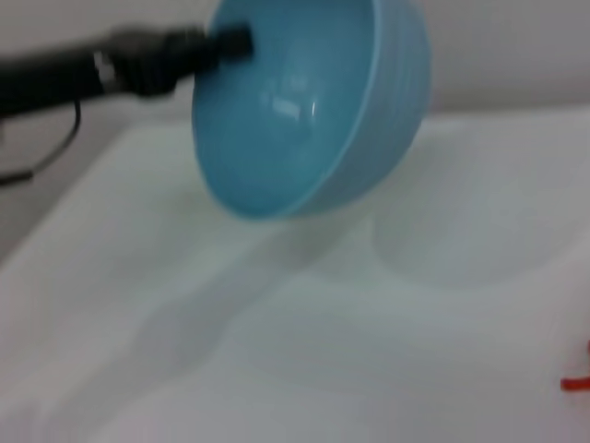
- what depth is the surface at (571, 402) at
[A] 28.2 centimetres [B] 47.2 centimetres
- A
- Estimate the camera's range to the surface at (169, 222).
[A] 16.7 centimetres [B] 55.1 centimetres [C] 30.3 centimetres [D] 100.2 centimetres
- B
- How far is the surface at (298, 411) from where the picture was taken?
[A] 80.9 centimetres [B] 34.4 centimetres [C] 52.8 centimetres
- B
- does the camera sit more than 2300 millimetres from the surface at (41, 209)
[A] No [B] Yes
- A
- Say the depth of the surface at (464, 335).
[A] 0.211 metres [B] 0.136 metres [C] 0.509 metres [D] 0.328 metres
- D
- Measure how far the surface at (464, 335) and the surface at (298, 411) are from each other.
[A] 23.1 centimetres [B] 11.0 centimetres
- B
